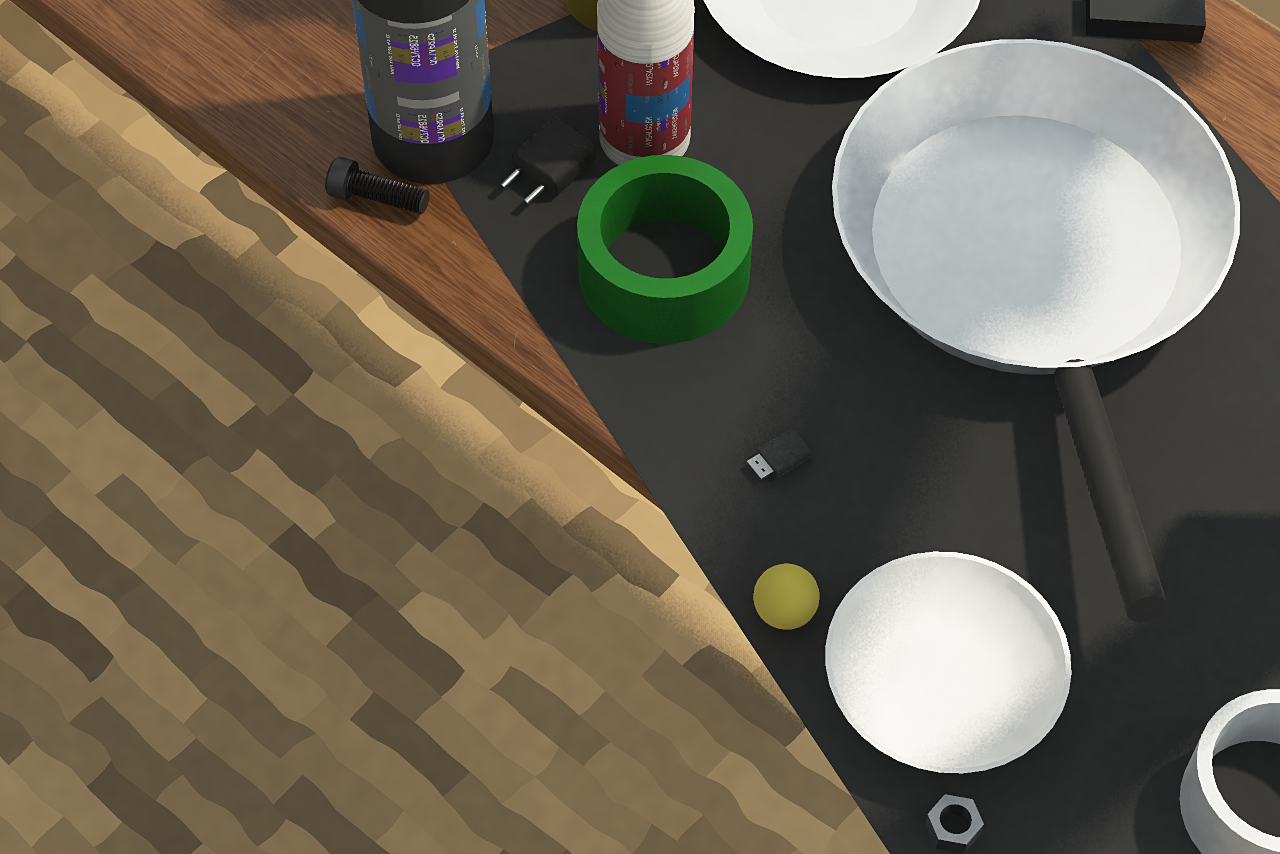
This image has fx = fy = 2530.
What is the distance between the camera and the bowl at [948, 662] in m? 1.38m
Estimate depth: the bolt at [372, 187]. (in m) 1.53m
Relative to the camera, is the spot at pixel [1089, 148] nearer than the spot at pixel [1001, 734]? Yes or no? No
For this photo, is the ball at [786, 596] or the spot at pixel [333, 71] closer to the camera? The ball at [786, 596]
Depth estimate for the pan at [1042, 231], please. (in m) 1.53m
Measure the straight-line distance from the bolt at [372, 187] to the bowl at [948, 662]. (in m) 0.45m
